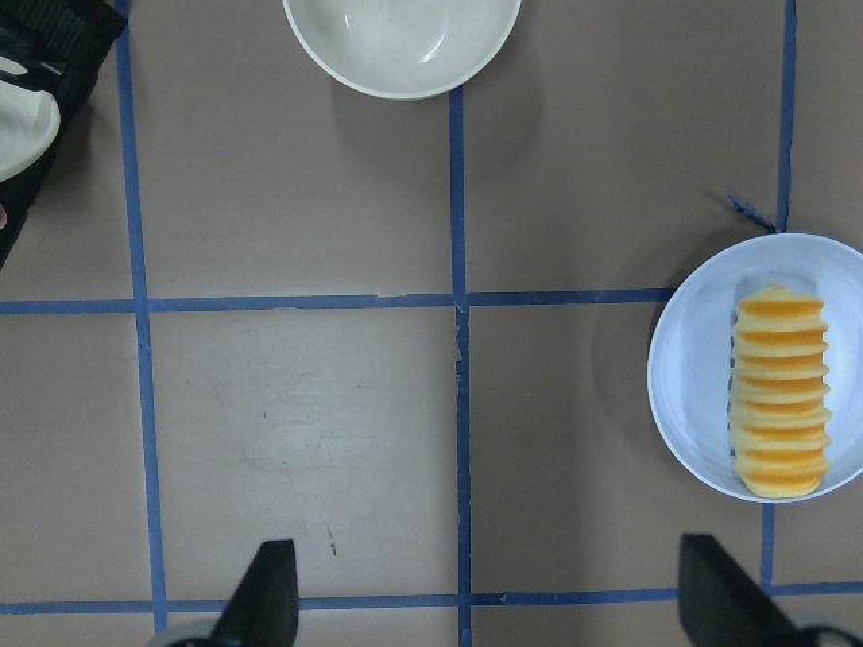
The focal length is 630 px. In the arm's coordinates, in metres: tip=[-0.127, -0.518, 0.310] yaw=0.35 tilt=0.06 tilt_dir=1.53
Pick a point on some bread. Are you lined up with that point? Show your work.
Bread: pixel (780, 391)
Spot straight below the gripper: (446, 376)
Error right in the image: about 0.232 m
Error up in the image: about -0.010 m
Image right, in the arm's axes = (cos(yaw), sin(yaw)) = (cos(0.35), sin(0.35)) = (0.939, 0.343)
Image up, in the arm's axes = (-sin(yaw), cos(yaw)) = (-0.343, 0.939)
Move = error right * image right + error up * image up = 0.232 * (0.939, 0.343) + (-0.010) * (-0.343, 0.939) = (0.221, 0.070) m
Goal = tip + move = (-0.127, -0.518) + (0.221, 0.070) = (0.094, -0.448) m
Length of the move = sqrt(0.221^2 + 0.070^2) = 0.232 m
Lined up (within 0.02 m)? 0.232 >= 0.02, so no
